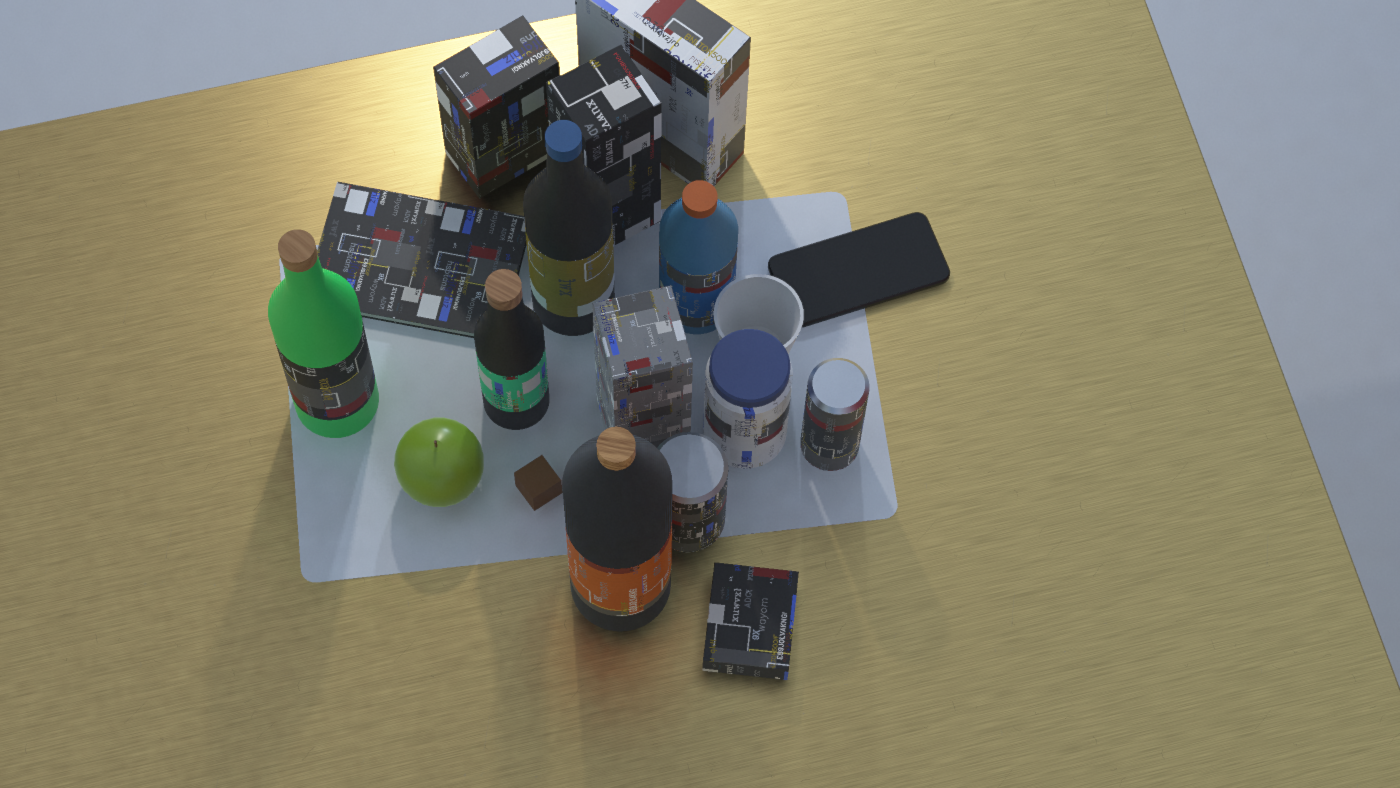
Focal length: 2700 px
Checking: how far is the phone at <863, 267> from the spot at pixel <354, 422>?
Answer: approximately 0.49 meters
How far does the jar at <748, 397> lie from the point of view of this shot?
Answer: approximately 2.28 meters
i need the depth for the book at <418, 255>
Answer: approximately 2.48 meters
